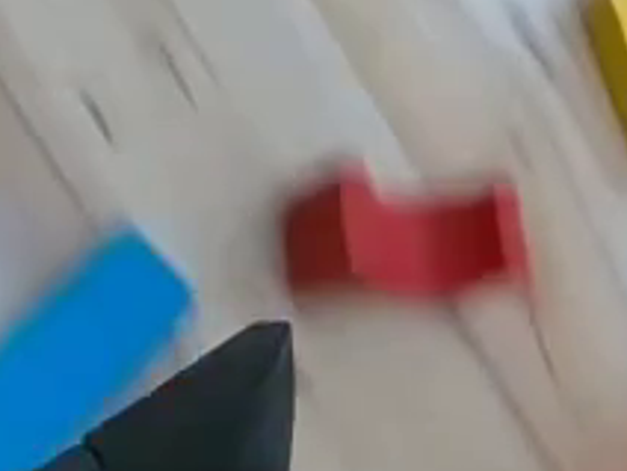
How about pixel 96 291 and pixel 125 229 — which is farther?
pixel 125 229

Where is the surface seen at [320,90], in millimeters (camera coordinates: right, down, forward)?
(3, -43, 283)

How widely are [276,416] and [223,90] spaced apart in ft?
0.593

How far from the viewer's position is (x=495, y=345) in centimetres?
29.2

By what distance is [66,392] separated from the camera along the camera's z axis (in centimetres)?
20.6

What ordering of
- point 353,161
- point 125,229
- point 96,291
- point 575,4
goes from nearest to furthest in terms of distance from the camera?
point 96,291 < point 125,229 < point 353,161 < point 575,4

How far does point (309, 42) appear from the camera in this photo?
0.939 feet

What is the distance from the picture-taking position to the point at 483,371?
0.939ft

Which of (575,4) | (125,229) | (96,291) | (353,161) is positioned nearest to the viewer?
(96,291)

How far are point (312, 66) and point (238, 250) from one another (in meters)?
0.065

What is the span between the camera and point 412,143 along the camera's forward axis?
0.297 meters

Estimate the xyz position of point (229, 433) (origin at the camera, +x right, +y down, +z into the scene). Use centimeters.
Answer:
(-0.7, 1.6, 8.2)

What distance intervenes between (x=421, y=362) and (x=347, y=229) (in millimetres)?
57

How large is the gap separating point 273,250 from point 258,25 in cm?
6.7

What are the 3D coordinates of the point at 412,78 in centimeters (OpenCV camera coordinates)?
(3.2, -5.0, 30.5)

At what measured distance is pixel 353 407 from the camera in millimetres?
259

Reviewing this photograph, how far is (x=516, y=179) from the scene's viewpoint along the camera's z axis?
31.7cm

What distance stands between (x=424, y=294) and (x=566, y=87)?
0.119 m

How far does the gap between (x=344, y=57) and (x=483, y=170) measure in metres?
0.060

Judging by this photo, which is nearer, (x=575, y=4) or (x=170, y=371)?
(x=170, y=371)

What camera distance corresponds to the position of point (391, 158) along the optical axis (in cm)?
29.0

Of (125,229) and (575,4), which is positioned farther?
(575,4)

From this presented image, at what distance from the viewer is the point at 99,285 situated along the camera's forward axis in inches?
8.51
